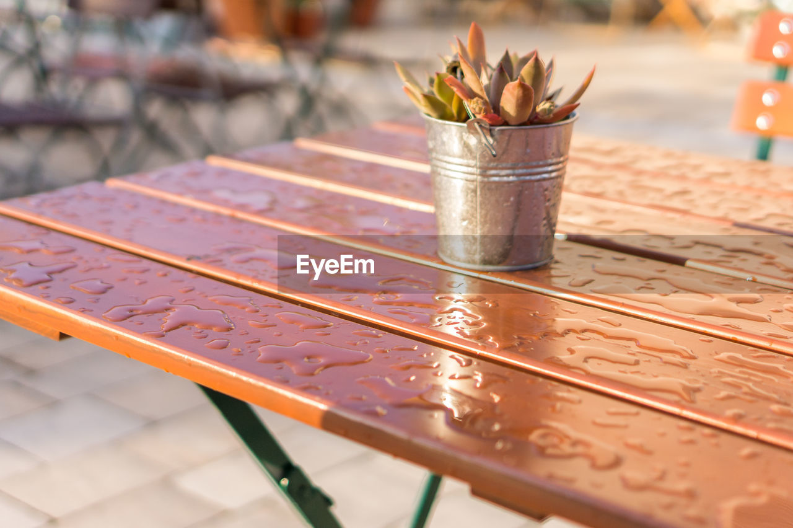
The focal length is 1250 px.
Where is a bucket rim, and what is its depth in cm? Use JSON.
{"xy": [507, 126], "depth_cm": 84.0}
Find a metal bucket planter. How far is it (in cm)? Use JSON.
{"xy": [497, 192], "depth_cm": 86.3}
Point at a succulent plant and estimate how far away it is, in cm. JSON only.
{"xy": [490, 87], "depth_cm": 83.3}
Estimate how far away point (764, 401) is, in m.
0.71
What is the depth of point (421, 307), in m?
0.81
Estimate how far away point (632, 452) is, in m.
0.66
